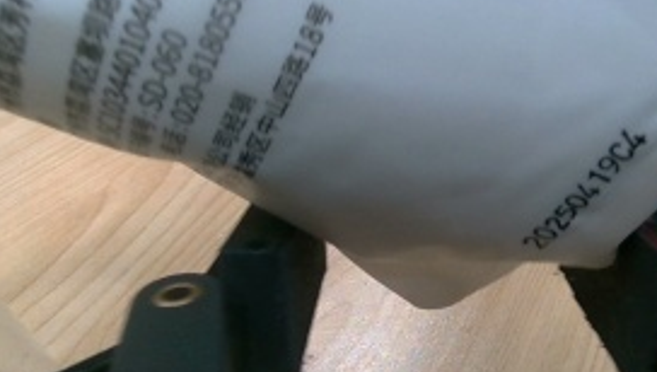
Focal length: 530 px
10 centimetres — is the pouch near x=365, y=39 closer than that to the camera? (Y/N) Y
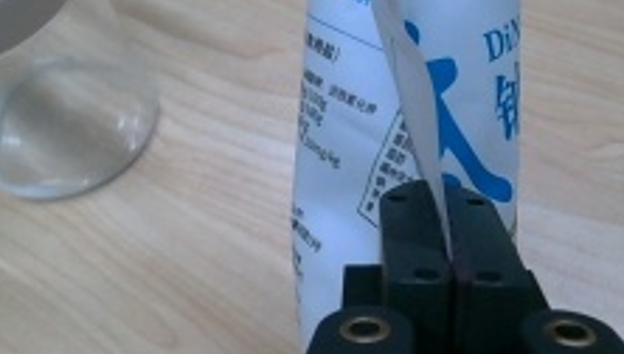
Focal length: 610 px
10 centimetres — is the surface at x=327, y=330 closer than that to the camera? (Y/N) Y
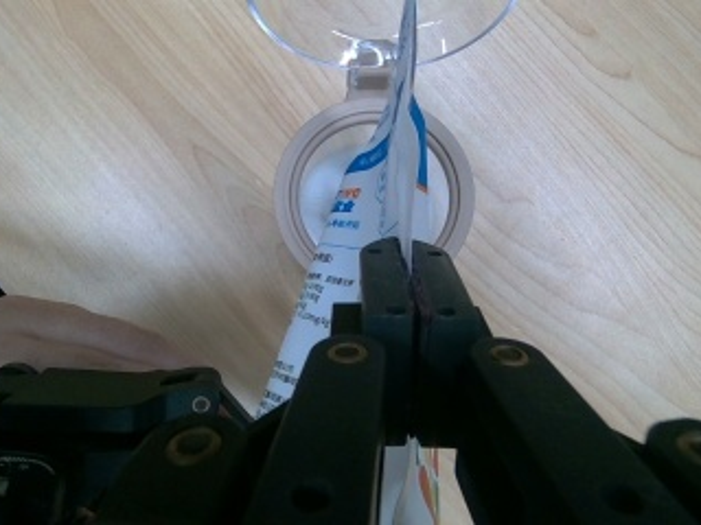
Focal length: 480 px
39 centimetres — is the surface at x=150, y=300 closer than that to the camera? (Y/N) Y
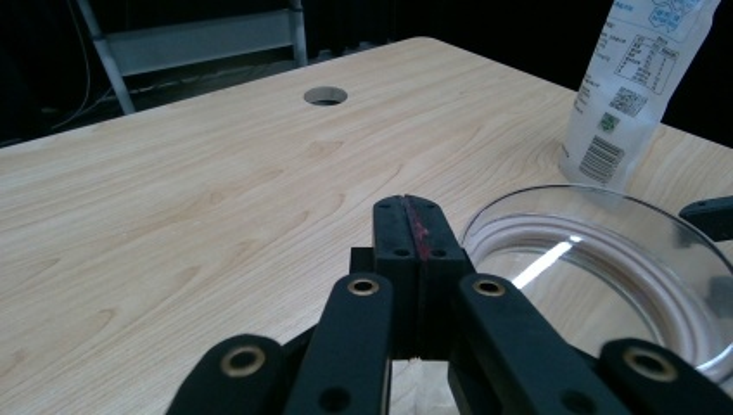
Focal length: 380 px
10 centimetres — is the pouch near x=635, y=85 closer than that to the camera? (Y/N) N
